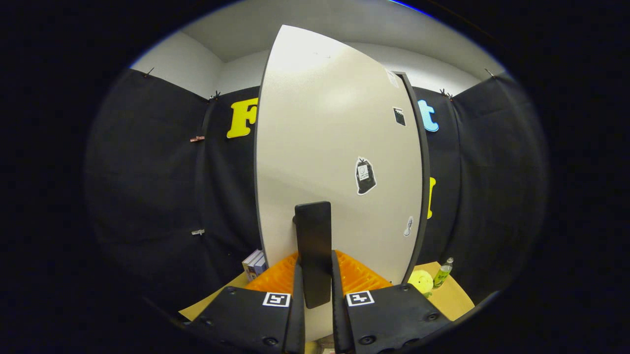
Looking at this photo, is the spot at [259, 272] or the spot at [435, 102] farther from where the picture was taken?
the spot at [435, 102]

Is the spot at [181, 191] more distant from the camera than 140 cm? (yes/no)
no

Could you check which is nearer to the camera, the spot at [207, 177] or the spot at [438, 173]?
the spot at [438, 173]

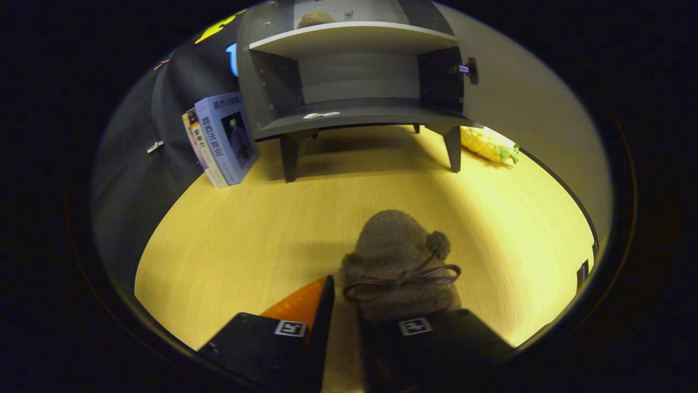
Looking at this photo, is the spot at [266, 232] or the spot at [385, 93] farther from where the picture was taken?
the spot at [385, 93]

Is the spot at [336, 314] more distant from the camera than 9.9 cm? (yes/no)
yes

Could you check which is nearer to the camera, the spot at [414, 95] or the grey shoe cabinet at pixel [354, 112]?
the grey shoe cabinet at pixel [354, 112]

